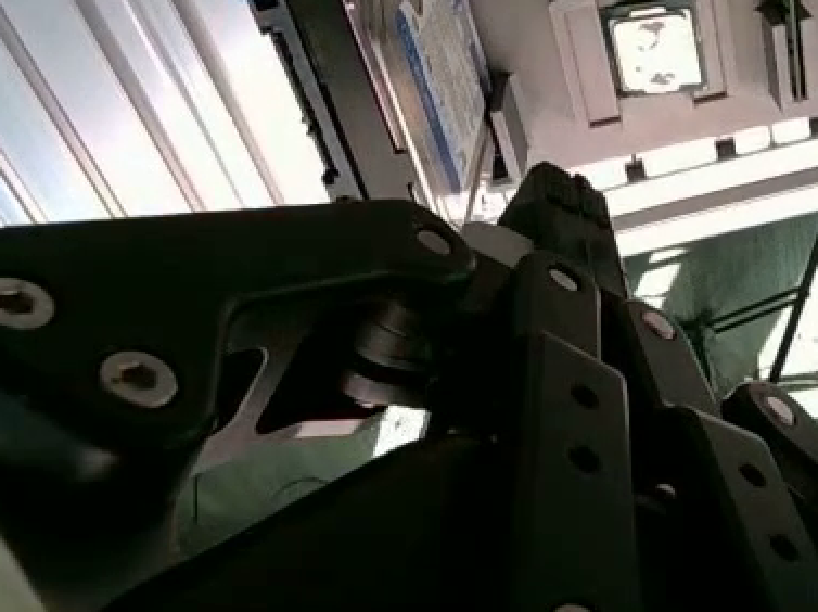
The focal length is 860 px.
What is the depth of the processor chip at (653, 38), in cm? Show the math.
Physical span ≈ 3.3 cm
Edge pixels: (648, 8), (662, 92)
Span in the image = √((662 − 648)² + (92 − 8)²) = 85 px
Depth = focal length × physical span ÷ span in the image = 860 × 3.3 ÷ 85 = 33.4 cm
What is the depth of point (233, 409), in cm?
9.8
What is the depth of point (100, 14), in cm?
35.5
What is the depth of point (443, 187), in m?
0.242
